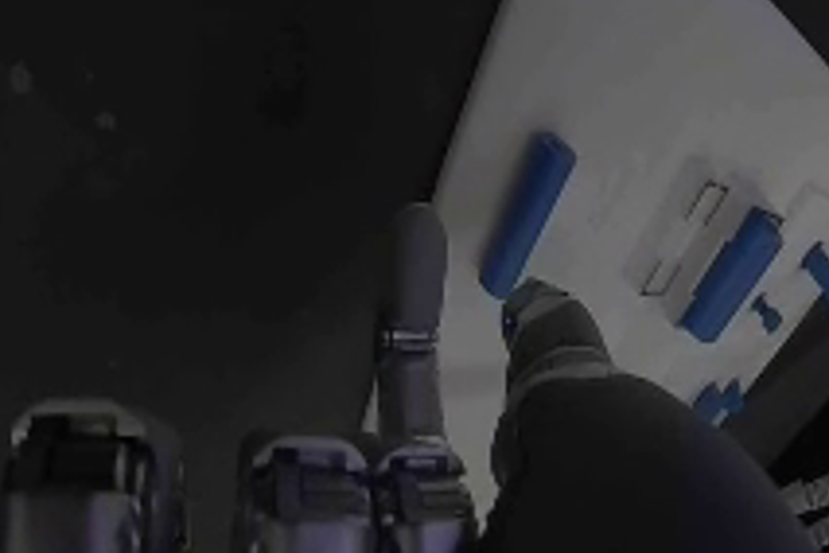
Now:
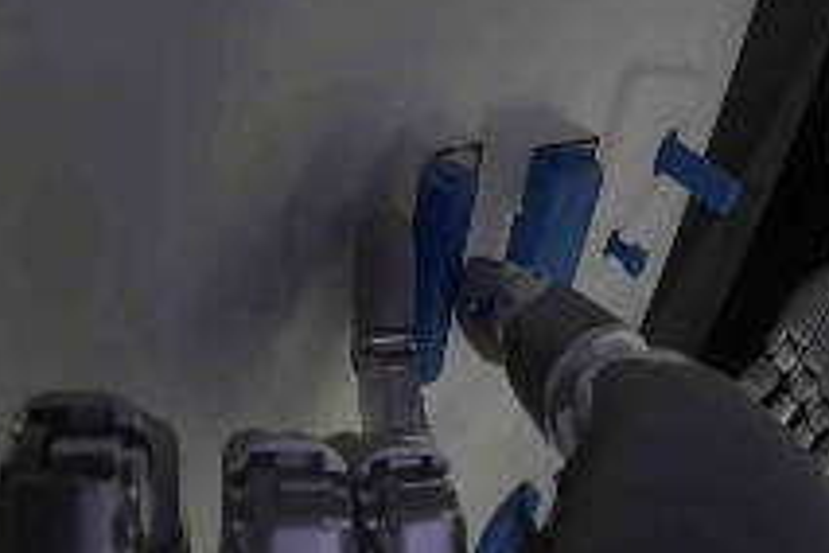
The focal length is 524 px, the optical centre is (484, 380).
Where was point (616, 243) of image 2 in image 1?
[761, 302]
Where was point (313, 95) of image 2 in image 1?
[658, 112]
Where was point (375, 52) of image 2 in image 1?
[691, 105]
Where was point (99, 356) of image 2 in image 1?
[503, 185]
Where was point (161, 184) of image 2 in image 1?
[579, 114]
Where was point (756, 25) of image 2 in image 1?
out of view
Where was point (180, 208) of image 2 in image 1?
[580, 132]
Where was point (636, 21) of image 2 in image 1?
[821, 153]
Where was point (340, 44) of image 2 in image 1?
[679, 92]
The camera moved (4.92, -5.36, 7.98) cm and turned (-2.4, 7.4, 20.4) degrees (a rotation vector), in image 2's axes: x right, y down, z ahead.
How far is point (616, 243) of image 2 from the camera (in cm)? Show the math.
Match in image 1: (761, 302)
Lens distortion: too large to triangulate
Depth ~ 26.0 cm
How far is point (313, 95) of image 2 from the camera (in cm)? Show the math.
Match in image 1: (658, 112)
Lens distortion: too large to triangulate
Depth ~ 11.2 cm
